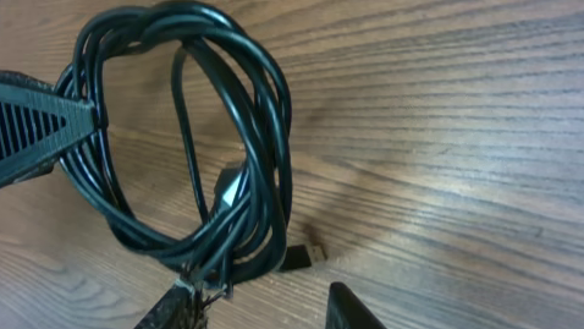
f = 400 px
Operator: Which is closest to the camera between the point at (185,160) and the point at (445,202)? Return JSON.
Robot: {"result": "point at (445,202)"}
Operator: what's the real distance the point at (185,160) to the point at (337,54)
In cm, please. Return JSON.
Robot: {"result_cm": 16.1}
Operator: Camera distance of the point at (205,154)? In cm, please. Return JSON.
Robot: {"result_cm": 33.6}
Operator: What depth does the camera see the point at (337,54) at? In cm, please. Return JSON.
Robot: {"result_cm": 28.5}
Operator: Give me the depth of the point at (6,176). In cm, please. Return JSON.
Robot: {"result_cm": 19.9}
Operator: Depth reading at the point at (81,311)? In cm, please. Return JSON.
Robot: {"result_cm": 39.9}
